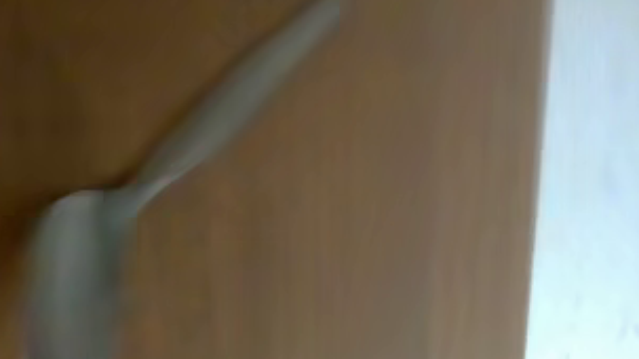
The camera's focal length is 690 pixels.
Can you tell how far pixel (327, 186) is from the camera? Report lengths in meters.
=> Approximately 0.194m.
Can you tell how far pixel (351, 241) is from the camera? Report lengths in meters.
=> Approximately 0.209m.
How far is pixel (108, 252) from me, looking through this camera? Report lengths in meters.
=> Approximately 0.131m.
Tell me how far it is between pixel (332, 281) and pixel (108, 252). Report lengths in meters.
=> Approximately 0.086m.
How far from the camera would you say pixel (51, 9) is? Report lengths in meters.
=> Approximately 0.115m.
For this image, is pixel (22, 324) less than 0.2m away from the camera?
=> Yes.
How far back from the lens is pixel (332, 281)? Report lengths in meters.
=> Approximately 0.203m.
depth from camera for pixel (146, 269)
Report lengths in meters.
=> Approximately 0.140m.
